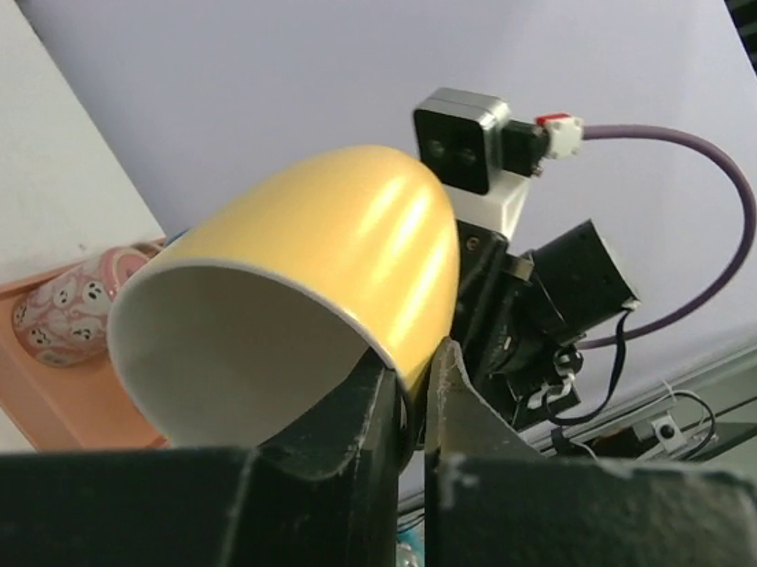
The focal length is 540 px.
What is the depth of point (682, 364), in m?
0.889
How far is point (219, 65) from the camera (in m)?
0.834
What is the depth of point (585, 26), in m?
0.786
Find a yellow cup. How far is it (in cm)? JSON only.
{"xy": [333, 262], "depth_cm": 11.7}
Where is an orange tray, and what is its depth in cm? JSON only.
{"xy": [76, 407], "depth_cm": 53.9}
